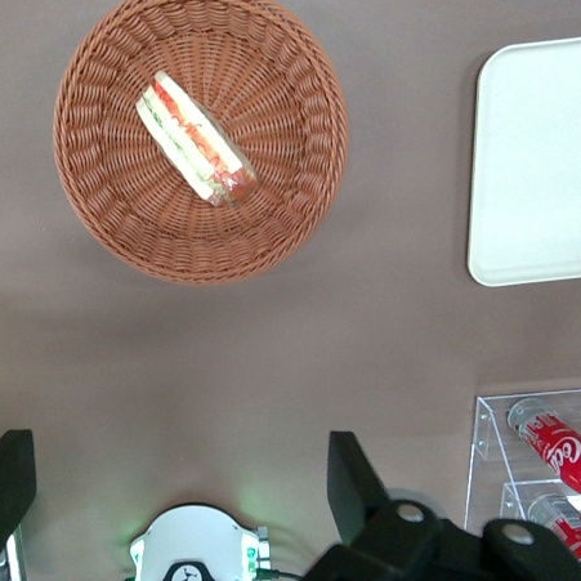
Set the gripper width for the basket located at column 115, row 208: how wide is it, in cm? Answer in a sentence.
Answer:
The basket located at column 115, row 208 is roughly 28.7 cm across.
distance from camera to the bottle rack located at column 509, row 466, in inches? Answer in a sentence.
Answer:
Looking through the camera, the bottle rack located at column 509, row 466 is about 27.1 in away.
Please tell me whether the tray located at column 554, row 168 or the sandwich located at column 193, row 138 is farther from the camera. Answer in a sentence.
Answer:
Of the tray located at column 554, row 168 and the sandwich located at column 193, row 138, the one with the larger depth is the tray.
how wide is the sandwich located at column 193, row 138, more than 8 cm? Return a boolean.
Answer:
false
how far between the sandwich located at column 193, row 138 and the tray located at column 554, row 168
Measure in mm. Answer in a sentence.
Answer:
The real-world distance between the sandwich located at column 193, row 138 and the tray located at column 554, row 168 is approximately 413 mm.
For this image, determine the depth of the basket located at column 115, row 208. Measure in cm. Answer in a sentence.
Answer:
The basket located at column 115, row 208 sits 55.0 cm from the camera.
